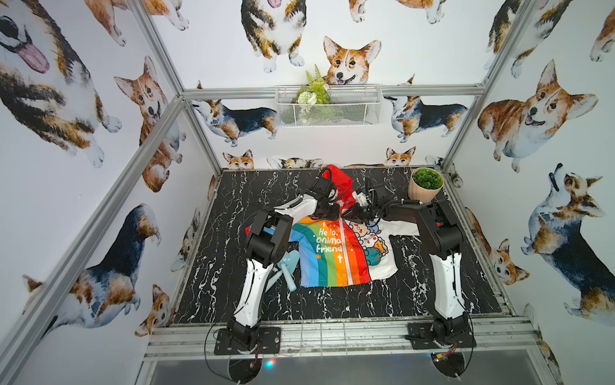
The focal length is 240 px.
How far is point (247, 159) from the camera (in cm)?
124.6
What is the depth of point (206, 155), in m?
1.150
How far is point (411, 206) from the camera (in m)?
0.694
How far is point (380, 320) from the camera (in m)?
0.810
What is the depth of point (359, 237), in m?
0.983
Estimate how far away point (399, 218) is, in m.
0.751
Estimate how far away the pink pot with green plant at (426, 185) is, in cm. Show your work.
Real size ≈ 14.4 cm
Endpoints: (408, 185), (443, 185)
Apparent size = 443 - 408 = 35 px
Depth = focal length * real size / apparent size = 240 * 14.4 / 35 = 98.7 cm
